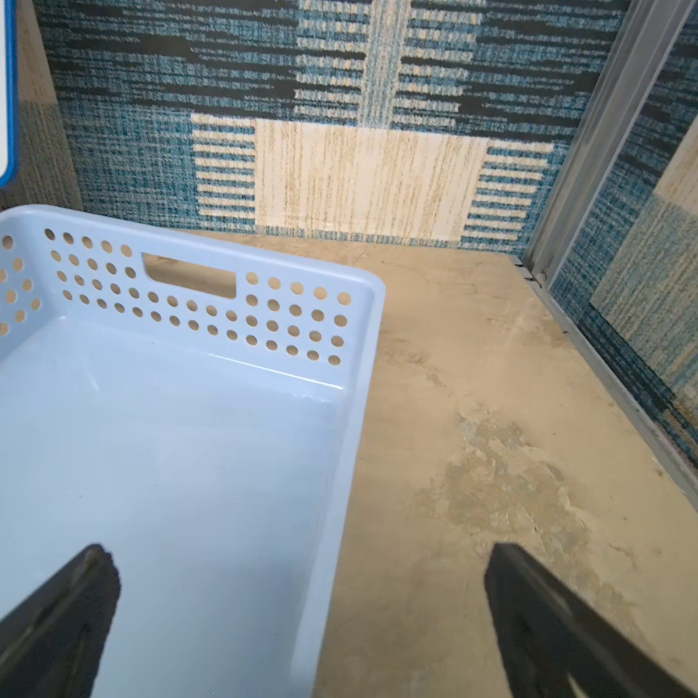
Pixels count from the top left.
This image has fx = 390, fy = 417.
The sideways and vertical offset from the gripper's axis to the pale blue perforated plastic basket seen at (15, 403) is 18cm left and 5cm down.
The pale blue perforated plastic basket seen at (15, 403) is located 24cm from the end effector's fingertips.
